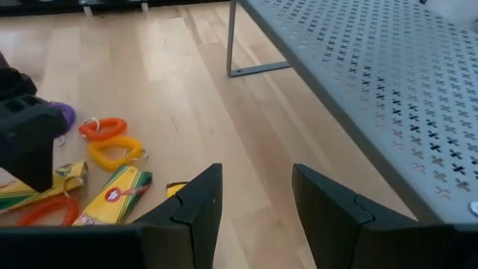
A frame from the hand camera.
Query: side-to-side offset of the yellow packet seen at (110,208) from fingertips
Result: left: 0.130 m
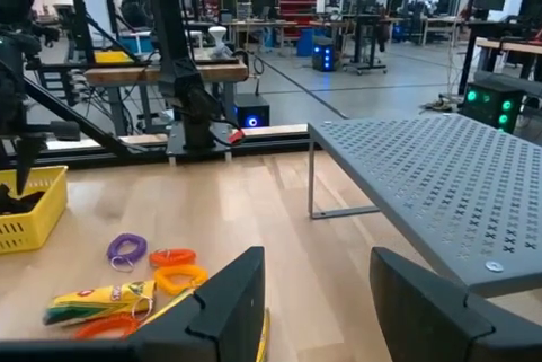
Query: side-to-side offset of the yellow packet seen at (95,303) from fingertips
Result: left: 0.193 m
